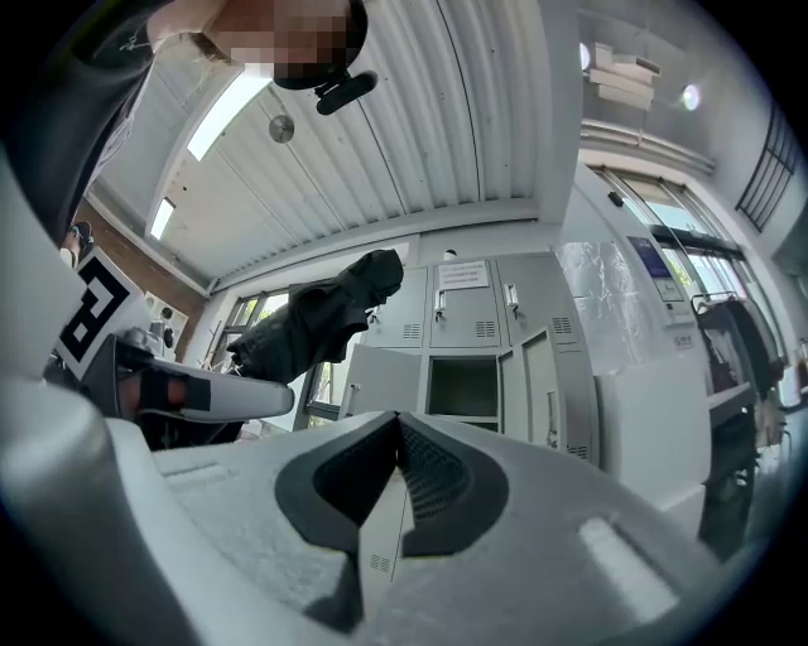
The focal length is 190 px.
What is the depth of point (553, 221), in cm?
128.3
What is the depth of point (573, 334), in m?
0.546
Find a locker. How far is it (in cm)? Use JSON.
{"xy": [463, 314], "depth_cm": 73.0}
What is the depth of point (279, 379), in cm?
13.8
